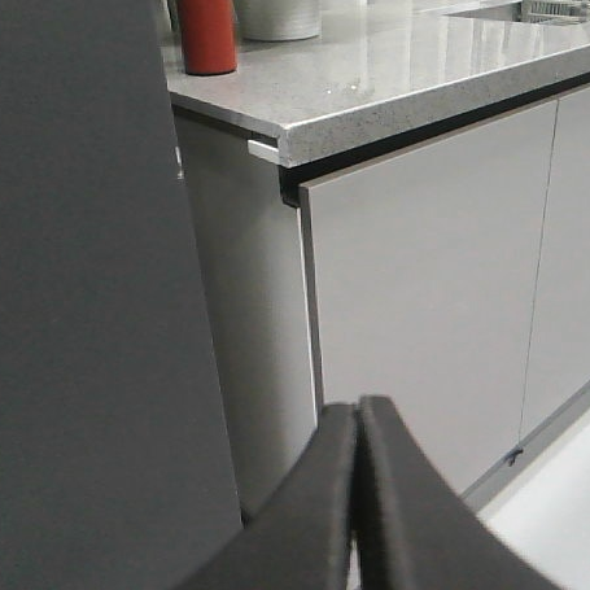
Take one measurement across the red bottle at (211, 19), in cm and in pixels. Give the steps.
True size ≈ 6.6 cm
Opposite edges: (179, 24), (231, 16)
Size in pixels = √((231 − 179)² + (24 − 16)²) = 53 px
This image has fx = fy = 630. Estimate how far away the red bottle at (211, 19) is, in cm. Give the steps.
Distance from the camera = focal length × true size ÷ size in pixels = 630 × 6.6 ÷ 53 = 78.5 cm
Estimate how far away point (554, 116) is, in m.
0.94
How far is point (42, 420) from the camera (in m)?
0.48
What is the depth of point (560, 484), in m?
1.31
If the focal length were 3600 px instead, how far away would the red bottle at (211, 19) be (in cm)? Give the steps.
Distance from the camera = focal length × true size ÷ size in pixels = 3600 × 6.6 ÷ 53 = 448.3 cm
